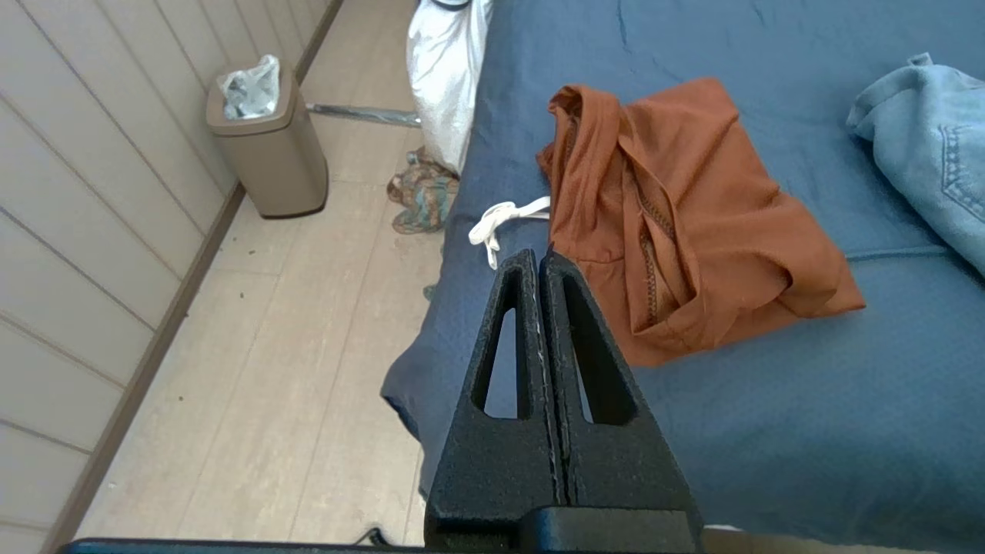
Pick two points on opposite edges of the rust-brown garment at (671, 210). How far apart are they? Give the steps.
True size ≈ 26.3 cm
Opposite edges: (593, 90), (753, 335)
Size in pixels = √((753 − 593)² + (335 − 90)²) = 293 px
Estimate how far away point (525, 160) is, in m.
0.539
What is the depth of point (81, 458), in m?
0.959
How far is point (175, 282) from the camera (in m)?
1.114
